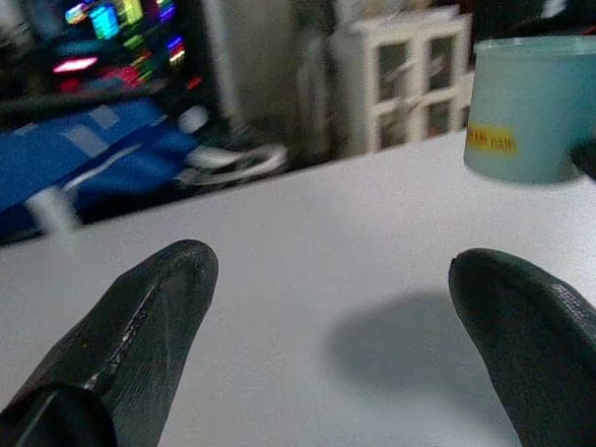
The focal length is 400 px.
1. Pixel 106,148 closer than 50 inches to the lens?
Yes
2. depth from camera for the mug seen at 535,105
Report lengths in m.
0.223 meters or so.
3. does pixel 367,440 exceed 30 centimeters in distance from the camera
No
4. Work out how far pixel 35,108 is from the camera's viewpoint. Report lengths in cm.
80.5 centimeters or so.
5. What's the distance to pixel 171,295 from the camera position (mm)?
Looks like 76 millimeters.
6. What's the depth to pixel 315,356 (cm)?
Roughly 26.5 centimeters from the viewpoint.
